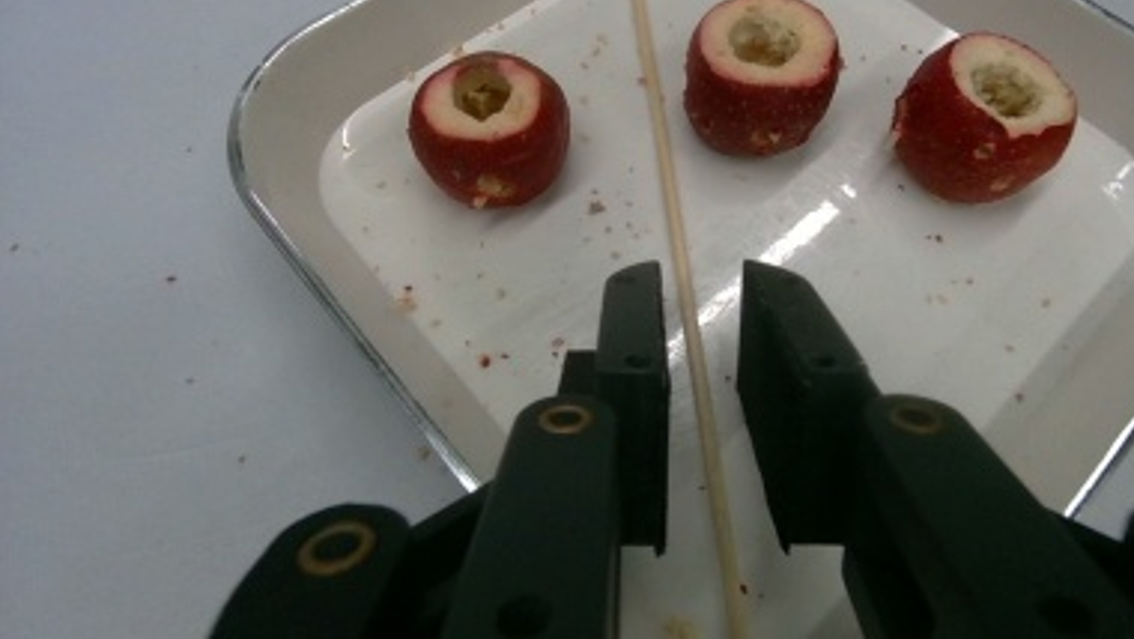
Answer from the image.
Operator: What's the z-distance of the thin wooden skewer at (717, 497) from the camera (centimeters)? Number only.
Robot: 10.4
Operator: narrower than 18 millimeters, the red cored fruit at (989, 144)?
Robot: No
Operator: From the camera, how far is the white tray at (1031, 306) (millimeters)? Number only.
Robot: 120
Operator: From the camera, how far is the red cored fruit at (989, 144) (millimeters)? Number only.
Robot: 112
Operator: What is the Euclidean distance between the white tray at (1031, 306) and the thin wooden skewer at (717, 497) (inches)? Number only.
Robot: 2.7
